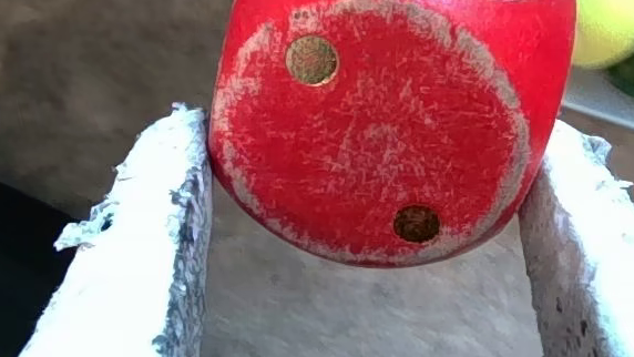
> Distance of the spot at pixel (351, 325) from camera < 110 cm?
yes
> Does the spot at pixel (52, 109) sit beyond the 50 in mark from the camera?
no
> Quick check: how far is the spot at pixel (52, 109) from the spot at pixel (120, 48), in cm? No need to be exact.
7 cm
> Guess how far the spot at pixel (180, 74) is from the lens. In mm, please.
494 mm
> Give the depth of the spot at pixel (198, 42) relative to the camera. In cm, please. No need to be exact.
48 cm
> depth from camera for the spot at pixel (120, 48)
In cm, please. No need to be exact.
48 cm
